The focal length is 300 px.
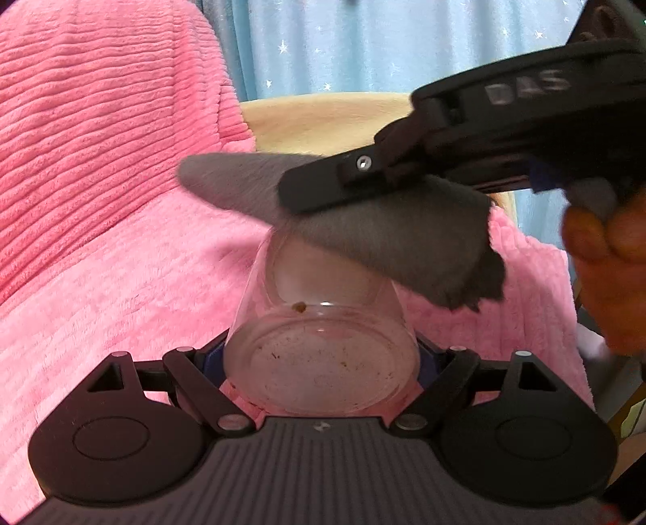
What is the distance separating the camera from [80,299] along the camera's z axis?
201 mm

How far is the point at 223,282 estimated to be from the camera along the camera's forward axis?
8.99 inches

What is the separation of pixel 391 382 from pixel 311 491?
0.224 feet

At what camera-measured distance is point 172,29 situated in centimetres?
32.5

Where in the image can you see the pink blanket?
(121, 242)

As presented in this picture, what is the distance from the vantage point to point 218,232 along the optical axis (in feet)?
1.002

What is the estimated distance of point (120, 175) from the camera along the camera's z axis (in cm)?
31.3

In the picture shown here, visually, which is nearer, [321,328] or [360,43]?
[321,328]

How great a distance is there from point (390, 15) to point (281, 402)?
24.89 inches

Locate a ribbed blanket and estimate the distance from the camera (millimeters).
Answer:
(101, 226), 296 millimeters

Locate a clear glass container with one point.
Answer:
[323,343]

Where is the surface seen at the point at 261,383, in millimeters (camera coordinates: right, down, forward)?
(-24, 44, 106)

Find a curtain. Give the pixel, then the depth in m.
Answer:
[363,45], 0.456 m

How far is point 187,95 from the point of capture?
389 mm

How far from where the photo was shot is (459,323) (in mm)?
175

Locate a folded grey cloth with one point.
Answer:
(384,226)

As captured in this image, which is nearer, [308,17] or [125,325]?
[125,325]

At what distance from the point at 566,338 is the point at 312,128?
445 mm

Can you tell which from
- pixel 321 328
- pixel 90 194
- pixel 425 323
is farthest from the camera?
pixel 90 194

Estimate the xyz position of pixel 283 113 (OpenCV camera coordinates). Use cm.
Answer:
(-6.7, -25.4, 44.9)

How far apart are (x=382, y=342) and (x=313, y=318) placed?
0.026 metres

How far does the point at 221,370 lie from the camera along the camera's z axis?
11.0 cm
